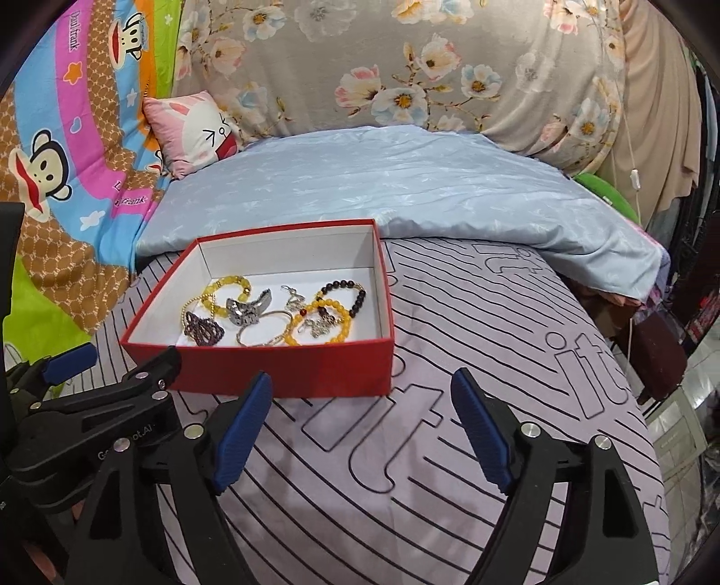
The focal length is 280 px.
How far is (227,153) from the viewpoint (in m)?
0.873

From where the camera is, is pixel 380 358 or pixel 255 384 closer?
pixel 255 384

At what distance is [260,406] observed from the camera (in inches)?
4.03

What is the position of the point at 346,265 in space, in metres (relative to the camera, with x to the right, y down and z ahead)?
(-0.019, -0.046, 0.343)

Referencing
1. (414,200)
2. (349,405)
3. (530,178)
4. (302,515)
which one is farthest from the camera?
(530,178)

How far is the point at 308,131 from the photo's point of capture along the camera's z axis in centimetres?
96.9

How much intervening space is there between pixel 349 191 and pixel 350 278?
8.64 inches

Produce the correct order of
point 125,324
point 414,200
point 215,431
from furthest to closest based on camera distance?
point 414,200, point 125,324, point 215,431

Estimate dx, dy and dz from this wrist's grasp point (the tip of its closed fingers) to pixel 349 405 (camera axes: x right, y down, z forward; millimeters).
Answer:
(-10, 43, 77)

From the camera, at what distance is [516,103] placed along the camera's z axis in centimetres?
76.2

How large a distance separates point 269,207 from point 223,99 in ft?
2.882

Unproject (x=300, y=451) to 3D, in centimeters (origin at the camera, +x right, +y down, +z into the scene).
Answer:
(-4.4, 10.7, 17.8)

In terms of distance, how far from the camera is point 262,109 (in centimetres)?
87.0

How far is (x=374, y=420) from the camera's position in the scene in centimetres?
19.6

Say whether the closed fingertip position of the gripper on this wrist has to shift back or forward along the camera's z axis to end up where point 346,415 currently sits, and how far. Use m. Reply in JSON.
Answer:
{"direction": "forward", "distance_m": 0.071}

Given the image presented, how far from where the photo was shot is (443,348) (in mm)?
244

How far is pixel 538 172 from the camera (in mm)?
733

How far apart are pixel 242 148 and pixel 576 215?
1.174 m

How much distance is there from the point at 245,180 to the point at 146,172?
1.106 ft

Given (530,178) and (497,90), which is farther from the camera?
(497,90)

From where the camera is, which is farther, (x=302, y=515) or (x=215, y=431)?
(x=302, y=515)

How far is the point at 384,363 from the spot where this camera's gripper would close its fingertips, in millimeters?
55

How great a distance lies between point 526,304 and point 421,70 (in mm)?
991

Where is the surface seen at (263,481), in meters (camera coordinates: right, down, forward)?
(-0.069, 0.126, 0.159)

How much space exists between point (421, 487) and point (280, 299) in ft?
0.778

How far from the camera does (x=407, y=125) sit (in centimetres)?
94.5

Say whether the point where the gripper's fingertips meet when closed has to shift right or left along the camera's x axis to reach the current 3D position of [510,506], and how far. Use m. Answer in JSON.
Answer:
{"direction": "right", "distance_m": 0.034}
